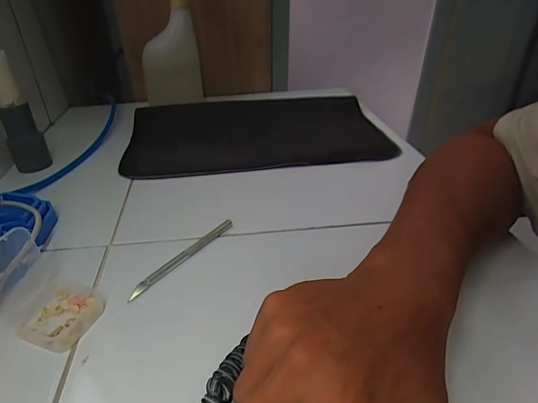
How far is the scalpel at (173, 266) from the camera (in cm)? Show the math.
Edge pixels: (130, 296), (231, 221)
Actual span ≈ 12.2 cm
Apparent span = √((231 - 130)² + (296 - 221)²) = 126 px
Focal length ≈ 380 px
Distance from the camera = focal length · actual span / apparent span = 380 · 12.2 / 126 = 36.8 cm
